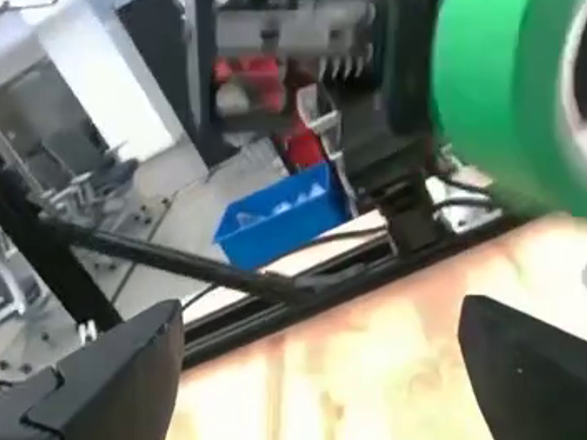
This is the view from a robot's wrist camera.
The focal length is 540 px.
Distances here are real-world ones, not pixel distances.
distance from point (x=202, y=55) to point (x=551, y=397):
11 cm.
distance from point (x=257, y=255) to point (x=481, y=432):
194 cm.
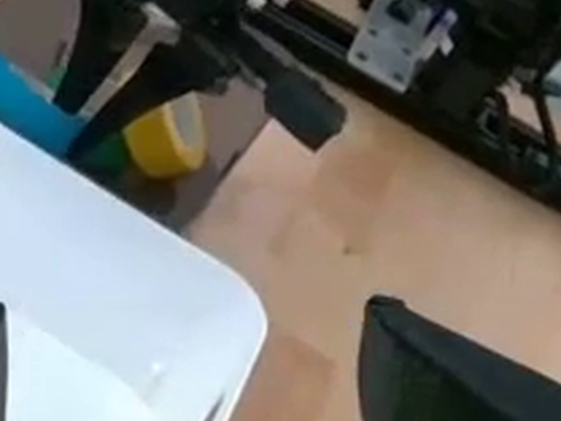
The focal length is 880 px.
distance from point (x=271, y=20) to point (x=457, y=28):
13 cm.
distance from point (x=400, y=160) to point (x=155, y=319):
33 cm.
